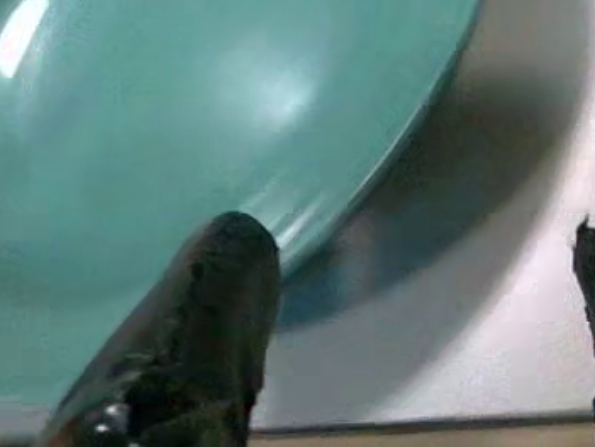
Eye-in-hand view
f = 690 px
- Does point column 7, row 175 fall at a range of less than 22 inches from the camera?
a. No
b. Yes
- b
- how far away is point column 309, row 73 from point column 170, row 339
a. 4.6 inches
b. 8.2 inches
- a
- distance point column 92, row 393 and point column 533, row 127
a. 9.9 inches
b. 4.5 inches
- b
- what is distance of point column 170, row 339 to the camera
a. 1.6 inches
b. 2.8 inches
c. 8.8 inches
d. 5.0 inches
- b
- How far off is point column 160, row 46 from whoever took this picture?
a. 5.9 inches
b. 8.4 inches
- b
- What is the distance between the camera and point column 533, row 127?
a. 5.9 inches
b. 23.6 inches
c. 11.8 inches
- a
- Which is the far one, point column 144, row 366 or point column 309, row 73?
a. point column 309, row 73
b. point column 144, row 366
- a
